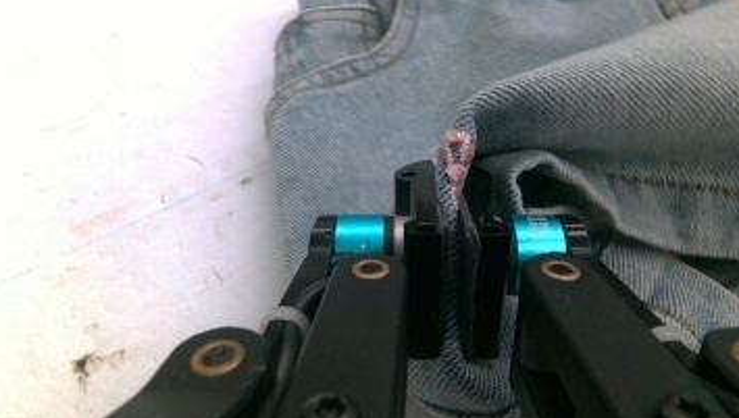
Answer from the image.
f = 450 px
From the viewpoint of this photo, the shorts at pixel column 602, row 113 is 94 millimetres away.
Relative to the camera, point column 107, row 53 sits at a depth of 216 millimetres.
The direct distance between the shorts at pixel column 602, row 113 and point column 436, row 246 works out to 48 millimetres.
In camera coordinates, point column 209, row 263 has a depth of 152 millimetres.
